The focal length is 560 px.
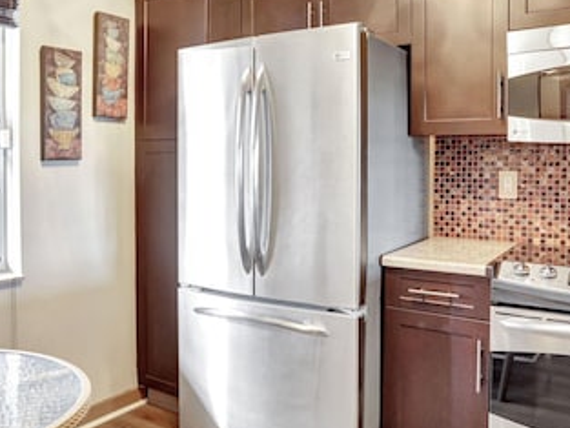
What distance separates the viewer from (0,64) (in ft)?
8.20

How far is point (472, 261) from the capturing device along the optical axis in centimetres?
224

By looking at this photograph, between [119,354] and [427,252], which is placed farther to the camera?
[119,354]

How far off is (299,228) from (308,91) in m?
0.55

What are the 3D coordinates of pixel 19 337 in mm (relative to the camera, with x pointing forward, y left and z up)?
(2584, 1221, -560)

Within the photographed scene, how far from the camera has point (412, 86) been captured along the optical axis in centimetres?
254

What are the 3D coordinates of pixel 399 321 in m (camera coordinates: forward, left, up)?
(2.35, -0.46, -0.43)

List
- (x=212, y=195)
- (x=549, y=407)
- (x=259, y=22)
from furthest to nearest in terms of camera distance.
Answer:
(x=259, y=22) > (x=212, y=195) > (x=549, y=407)

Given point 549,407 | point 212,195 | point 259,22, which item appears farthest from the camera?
point 259,22

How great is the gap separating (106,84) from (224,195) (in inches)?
38.5

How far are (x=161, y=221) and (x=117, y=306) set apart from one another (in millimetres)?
523

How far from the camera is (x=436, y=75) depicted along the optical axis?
248cm

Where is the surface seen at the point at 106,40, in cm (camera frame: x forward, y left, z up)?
(282, 94, 91)

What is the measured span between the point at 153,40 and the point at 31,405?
2083 mm

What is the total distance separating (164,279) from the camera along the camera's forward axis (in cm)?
304

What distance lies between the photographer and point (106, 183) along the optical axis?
2.94m

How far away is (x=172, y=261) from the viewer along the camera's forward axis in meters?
3.00

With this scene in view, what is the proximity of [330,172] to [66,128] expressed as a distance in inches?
53.7

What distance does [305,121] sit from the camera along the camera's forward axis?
7.31 feet

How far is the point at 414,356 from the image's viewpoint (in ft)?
7.65

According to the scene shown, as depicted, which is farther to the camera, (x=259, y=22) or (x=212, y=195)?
(x=259, y=22)

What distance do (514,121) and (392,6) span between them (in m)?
0.77
